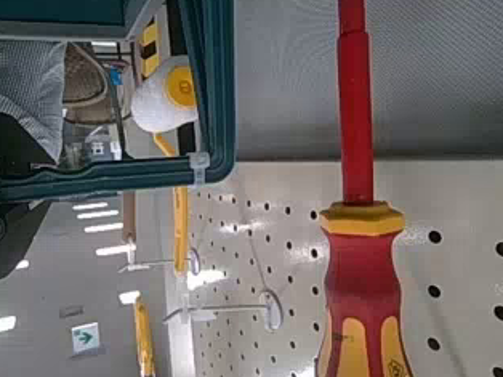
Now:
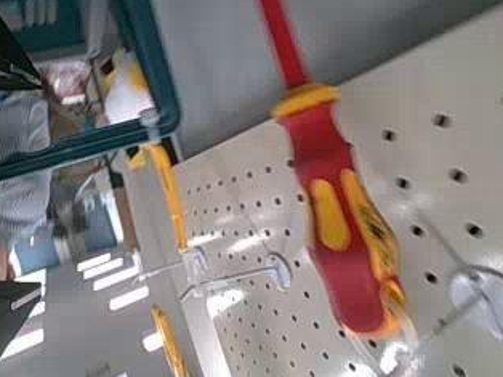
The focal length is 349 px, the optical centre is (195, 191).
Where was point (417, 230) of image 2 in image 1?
[433, 343]
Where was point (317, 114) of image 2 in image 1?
[374, 246]
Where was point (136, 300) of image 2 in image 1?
[121, 252]
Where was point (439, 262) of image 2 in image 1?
out of view
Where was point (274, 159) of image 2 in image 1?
[297, 202]
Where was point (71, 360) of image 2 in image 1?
[48, 295]
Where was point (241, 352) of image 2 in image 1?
[211, 362]
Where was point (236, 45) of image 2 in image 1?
[290, 62]
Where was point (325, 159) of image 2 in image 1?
[368, 299]
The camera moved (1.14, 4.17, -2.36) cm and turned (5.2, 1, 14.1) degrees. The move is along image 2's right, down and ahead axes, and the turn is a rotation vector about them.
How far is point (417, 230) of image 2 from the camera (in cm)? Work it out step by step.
In image 1: (433, 343)
Lens distortion: small
With the camera's turn undone = (433, 343) rotated by (-5.2, -1, -14.1) degrees = (467, 315)
Disparity in y = 315 − 230 = 85 px
Pixels from centre = 315 − 191 = 124 px
Depth = (focal length × move down − pixels from centre × move ahead) ÷ disparity = (349 × 4.17 − 124 × (-2.36)) ÷ 85 = (1455.33 − (-292.64)) ÷ 85 = 1747.97 ÷ 85 = 20.6 cm
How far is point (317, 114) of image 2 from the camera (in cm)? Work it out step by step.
In image 1: (374, 246)
Lens distortion: small
With the camera's turn undone = (374, 246) rotated by (-5.2, -1, -14.1) degrees = (381, 233)
Disparity in y = 233 − 114 = 119 px
Pixels from centre = 233 − 191 = 42 px
Depth = (focal length × move down − pixels from centre × move ahead) ÷ disparity = (349 × 4.17 − 42 × (-2.36)) ÷ 119 = (1455.33 − (-99.12)) ÷ 119 = 1554.45 ÷ 119 = 13.1 cm
